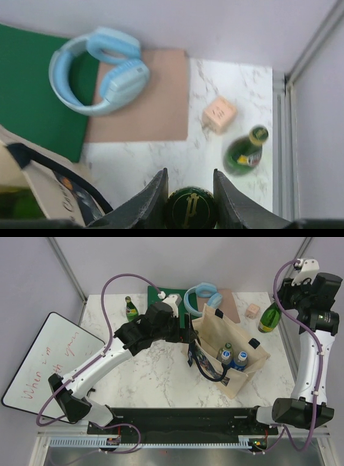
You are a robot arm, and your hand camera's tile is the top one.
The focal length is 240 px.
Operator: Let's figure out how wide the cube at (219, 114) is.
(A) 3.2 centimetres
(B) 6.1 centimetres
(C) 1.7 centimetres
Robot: B
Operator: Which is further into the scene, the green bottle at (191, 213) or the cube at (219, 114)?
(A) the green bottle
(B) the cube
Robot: B
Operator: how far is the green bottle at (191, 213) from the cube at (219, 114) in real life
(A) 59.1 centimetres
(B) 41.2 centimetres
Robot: B
